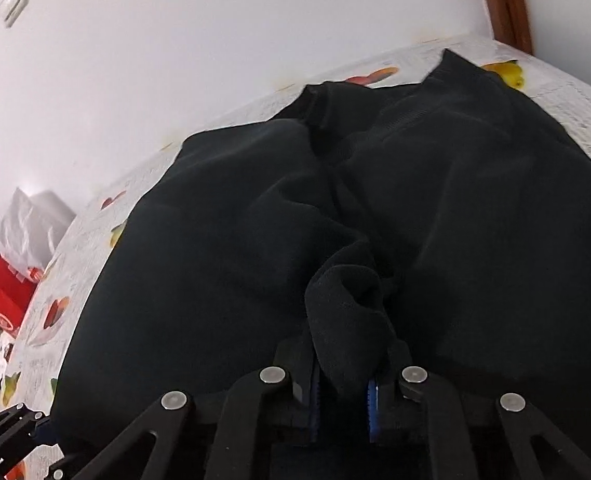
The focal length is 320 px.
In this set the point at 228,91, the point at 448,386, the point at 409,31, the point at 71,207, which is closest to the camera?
the point at 448,386

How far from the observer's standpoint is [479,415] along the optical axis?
0.193 ft

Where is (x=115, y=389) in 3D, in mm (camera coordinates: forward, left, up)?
(131, 93, -74)

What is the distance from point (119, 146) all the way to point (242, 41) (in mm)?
329

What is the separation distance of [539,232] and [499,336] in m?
0.051

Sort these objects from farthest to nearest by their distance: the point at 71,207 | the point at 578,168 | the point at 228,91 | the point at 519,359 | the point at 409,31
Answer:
the point at 71,207 > the point at 228,91 > the point at 409,31 > the point at 578,168 > the point at 519,359

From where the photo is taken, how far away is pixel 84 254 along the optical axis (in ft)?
1.448

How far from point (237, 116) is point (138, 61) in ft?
0.740

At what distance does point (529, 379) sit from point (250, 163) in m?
0.182

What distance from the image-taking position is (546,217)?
0.363 ft

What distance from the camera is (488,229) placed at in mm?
122

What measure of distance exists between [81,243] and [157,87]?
12.05 inches

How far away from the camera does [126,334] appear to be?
0.147m

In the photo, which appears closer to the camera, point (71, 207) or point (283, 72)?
point (283, 72)

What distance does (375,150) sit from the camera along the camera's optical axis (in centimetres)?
18.3

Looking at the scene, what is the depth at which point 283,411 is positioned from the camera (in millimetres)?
70

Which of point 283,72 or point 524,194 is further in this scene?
point 283,72

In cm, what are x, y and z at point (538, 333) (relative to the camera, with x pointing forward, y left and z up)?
(9.0, -8.8, -3.6)

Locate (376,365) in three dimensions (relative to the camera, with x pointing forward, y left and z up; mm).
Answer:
(81, -21, -34)

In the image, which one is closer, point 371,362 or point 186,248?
point 371,362

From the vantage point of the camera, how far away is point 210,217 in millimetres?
175

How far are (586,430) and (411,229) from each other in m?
0.119

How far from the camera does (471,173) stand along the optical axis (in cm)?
14.2
